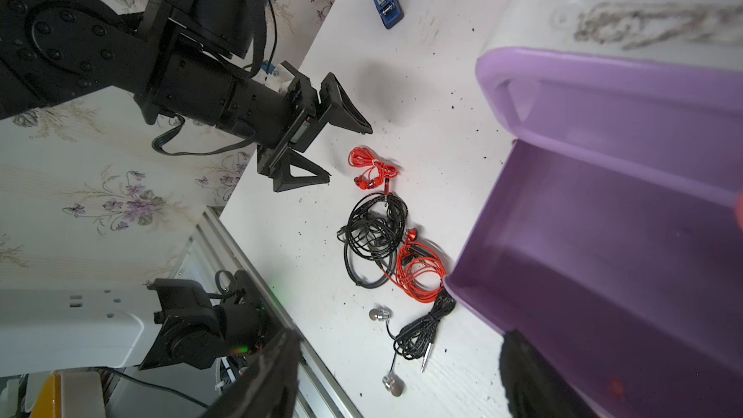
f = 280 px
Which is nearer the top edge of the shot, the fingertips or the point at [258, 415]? The fingertips.
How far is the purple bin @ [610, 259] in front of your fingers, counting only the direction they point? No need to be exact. 3 in.
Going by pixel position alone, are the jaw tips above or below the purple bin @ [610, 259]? Below.
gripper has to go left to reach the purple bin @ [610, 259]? No.
